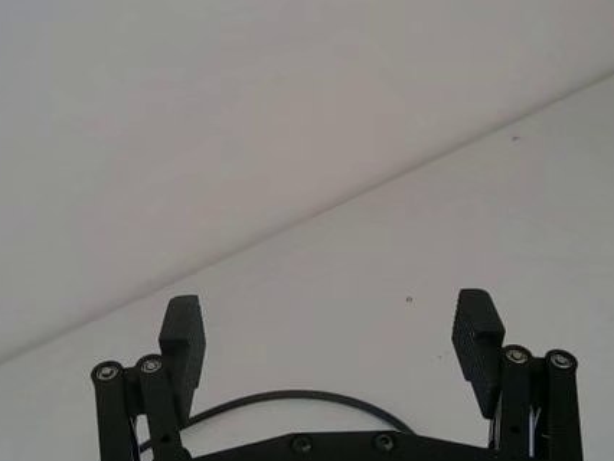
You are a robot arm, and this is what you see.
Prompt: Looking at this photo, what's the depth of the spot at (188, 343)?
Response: 15.2cm

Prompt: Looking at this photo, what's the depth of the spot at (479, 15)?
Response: 56.9cm

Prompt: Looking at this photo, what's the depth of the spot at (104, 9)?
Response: 36.4cm

